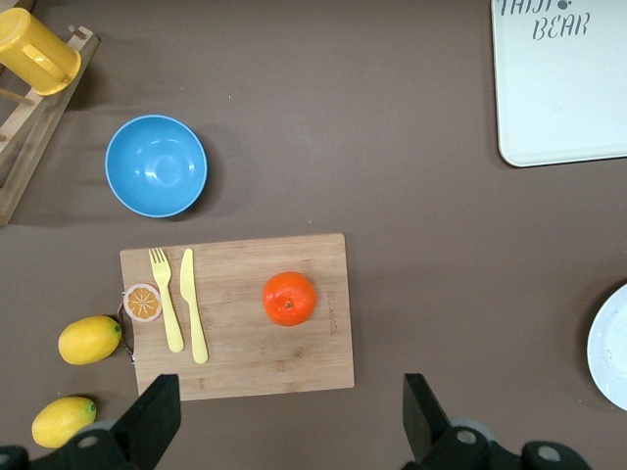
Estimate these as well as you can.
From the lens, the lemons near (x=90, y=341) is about 524 millimeters away.
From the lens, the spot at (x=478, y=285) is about 580 millimeters away.
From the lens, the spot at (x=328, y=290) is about 564 millimeters away.
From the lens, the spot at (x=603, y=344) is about 584 millimeters away.
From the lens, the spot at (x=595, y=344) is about 578 millimeters away.
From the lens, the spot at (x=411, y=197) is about 566 millimeters away.
